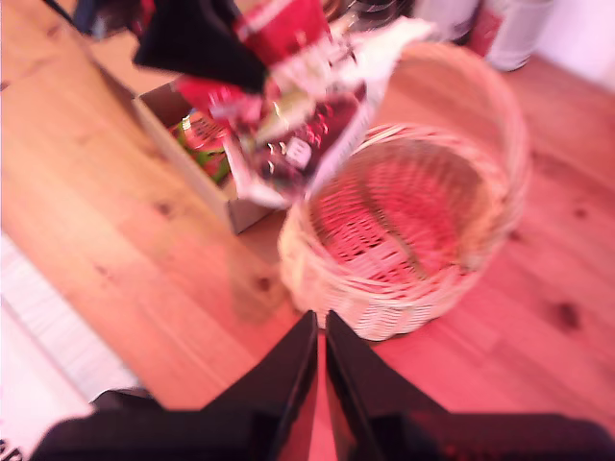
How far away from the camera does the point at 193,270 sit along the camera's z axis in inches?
18.87

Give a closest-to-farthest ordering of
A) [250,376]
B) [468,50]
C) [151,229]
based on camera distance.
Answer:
[250,376]
[151,229]
[468,50]

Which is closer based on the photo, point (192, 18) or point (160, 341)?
point (192, 18)

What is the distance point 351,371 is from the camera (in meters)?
0.093

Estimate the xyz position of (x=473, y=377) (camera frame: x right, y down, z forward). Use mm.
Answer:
(158, 143, 432)

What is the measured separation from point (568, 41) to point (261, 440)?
794mm

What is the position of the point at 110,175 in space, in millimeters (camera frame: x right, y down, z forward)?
(-253, -72, 543)

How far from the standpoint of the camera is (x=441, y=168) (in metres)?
0.460

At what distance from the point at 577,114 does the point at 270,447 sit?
0.721 metres

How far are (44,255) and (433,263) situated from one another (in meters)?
0.430

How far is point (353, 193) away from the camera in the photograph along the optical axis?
1.624 feet

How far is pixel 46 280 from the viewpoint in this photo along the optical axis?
0.465 m

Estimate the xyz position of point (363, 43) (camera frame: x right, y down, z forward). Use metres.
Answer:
(0.027, -0.102, 0.234)

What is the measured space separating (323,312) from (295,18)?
0.806 feet

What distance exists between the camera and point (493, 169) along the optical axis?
0.419 meters

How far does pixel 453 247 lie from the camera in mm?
494

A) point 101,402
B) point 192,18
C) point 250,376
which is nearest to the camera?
point 250,376

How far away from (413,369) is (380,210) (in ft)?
0.602

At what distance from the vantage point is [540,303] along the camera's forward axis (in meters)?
0.478

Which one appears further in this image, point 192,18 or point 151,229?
point 151,229

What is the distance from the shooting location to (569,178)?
57.3 centimetres

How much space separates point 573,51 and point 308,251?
0.592 m

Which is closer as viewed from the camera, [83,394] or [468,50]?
[83,394]
